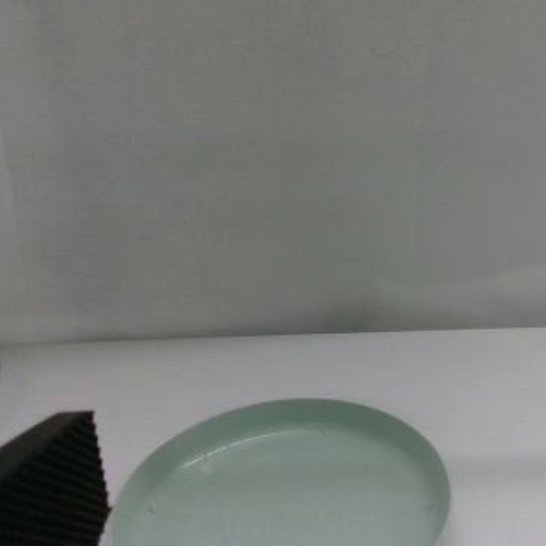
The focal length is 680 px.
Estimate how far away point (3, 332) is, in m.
0.610
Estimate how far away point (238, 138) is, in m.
0.555
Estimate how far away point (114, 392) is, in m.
0.531
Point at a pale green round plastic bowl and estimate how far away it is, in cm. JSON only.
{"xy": [284, 473], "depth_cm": 42.5}
